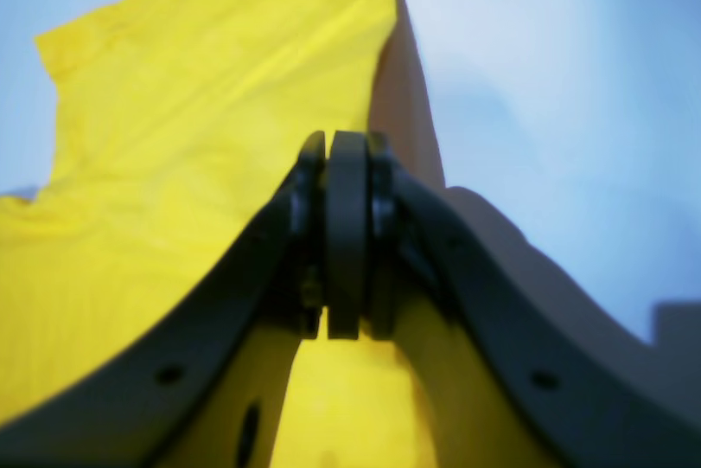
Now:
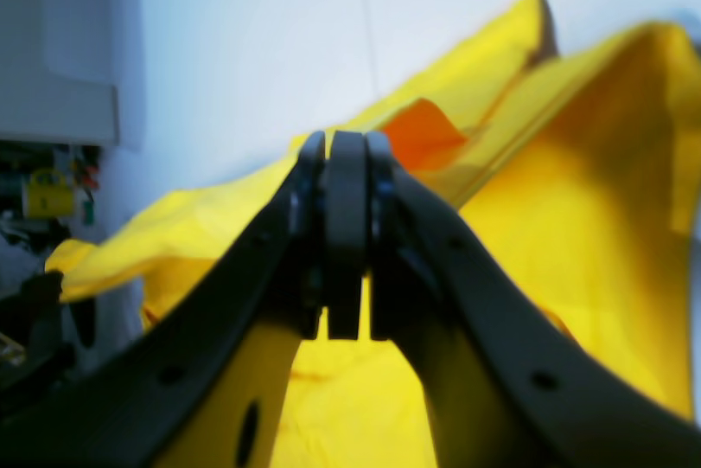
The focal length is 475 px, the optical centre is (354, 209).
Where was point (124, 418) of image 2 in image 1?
on the gripper
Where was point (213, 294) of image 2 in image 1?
on the gripper
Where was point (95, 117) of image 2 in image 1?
out of view
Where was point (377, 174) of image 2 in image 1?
on the gripper
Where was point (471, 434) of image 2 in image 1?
on the gripper
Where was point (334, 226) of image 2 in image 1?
on the gripper
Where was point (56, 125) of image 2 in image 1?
out of view
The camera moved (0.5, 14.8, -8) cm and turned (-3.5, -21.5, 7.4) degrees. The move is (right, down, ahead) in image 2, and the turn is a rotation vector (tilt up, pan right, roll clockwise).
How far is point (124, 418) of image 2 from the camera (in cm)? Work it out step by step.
Same point in image 1: it moves with the camera, so can't triangulate
Depth ≈ 5.2 cm
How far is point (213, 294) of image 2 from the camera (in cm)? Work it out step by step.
Same point in image 1: it moves with the camera, so can't triangulate
Depth ≈ 7.2 cm
